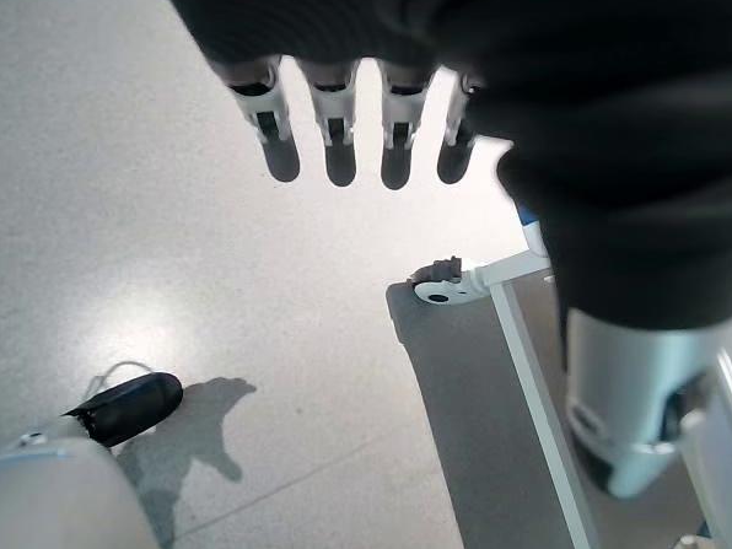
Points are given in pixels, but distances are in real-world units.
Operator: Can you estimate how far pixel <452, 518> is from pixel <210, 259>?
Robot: 64.9 cm
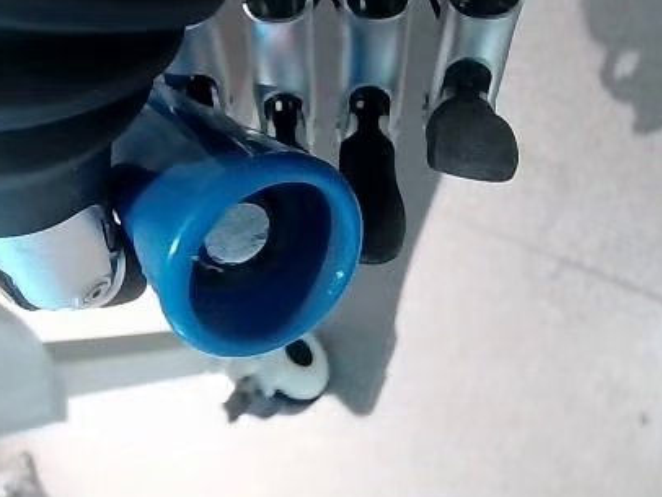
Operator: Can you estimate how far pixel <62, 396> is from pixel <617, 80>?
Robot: 53.7 cm
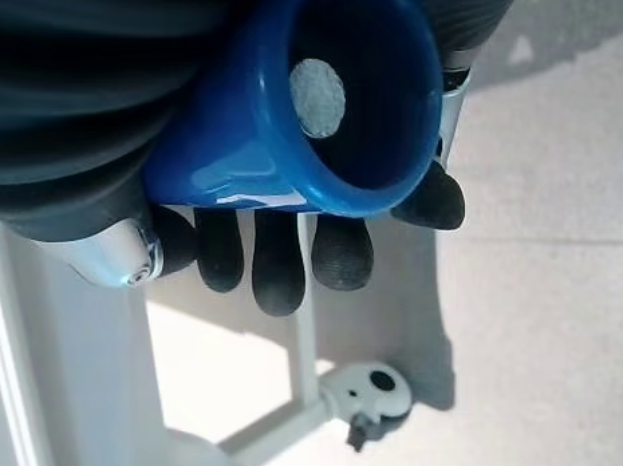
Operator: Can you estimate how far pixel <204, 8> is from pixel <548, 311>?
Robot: 60.0 cm
